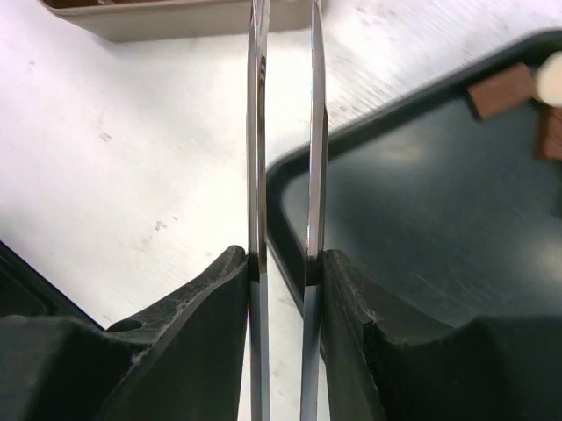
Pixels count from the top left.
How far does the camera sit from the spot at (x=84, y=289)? 33.4 cm, roughly.
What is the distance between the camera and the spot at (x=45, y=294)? Roughly 33.8 cm from the viewpoint.
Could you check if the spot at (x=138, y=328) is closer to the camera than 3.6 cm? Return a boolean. False
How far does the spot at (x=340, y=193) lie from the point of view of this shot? Estimated at 27.9 cm.
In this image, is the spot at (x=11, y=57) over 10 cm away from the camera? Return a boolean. True
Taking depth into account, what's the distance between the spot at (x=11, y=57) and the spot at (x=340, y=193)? Estimated: 29.2 cm.
